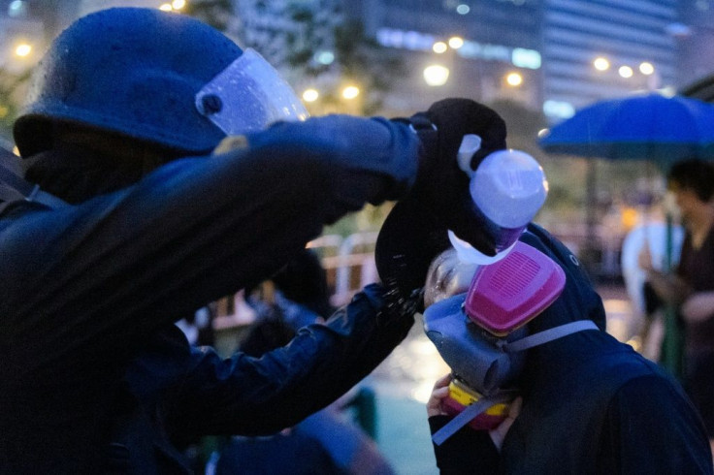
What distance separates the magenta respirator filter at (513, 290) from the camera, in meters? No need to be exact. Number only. 1.23
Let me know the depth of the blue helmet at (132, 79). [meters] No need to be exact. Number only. 1.11
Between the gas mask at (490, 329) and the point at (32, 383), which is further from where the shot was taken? gas mask at (490, 329)
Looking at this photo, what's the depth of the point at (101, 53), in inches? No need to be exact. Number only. 44
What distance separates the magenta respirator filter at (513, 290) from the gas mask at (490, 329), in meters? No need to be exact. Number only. 0.05
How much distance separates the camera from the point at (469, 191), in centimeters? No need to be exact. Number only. 109
